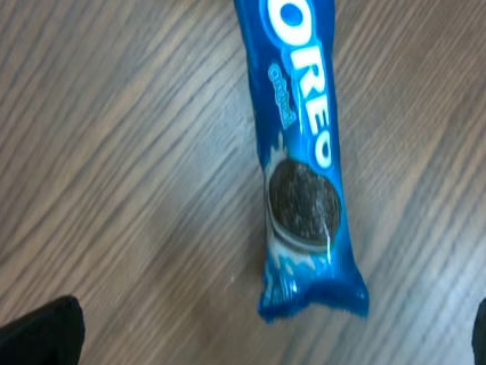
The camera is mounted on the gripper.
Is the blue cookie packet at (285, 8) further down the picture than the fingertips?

No.

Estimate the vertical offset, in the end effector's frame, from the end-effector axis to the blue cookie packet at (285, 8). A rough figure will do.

Shift 3 inches up.

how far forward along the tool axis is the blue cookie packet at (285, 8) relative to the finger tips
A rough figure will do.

5 inches along the approach axis.

